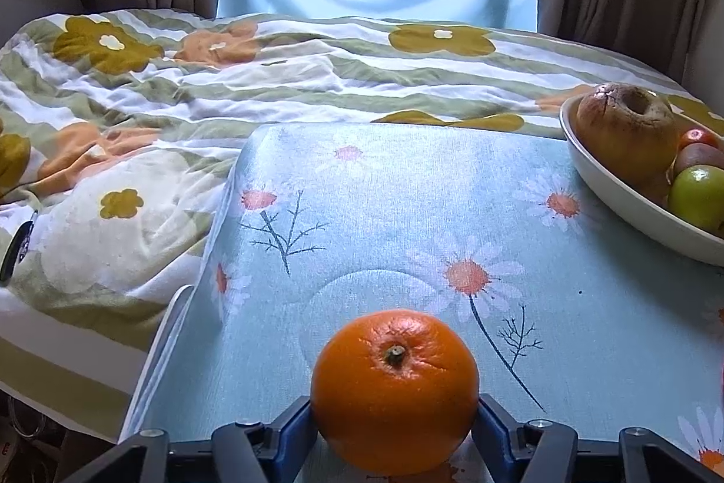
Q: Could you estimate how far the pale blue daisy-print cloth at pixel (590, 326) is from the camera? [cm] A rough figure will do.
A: 20 cm
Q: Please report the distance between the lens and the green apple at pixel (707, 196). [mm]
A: 200 mm
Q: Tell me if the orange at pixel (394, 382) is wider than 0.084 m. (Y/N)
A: N
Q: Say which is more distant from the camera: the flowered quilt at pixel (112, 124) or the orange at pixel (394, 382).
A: The flowered quilt
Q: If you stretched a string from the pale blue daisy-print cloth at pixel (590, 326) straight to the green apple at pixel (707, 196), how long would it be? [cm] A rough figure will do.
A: 11 cm
